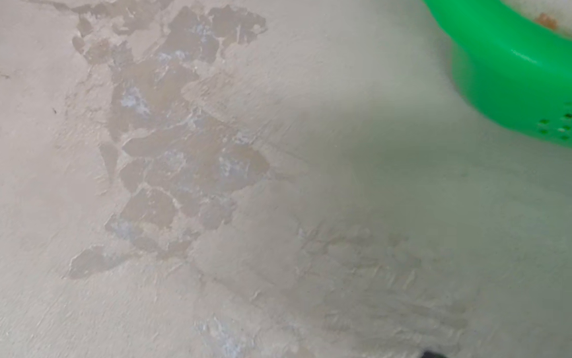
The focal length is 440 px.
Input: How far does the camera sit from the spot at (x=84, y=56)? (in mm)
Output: 262 millimetres
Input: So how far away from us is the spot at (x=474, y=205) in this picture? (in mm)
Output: 222 millimetres
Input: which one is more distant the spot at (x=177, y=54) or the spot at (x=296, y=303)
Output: the spot at (x=177, y=54)
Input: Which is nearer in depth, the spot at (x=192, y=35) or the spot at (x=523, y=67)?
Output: the spot at (x=523, y=67)
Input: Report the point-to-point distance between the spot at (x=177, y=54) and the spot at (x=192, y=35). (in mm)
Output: 15 millimetres
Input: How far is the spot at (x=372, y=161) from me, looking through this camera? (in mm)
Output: 231 millimetres
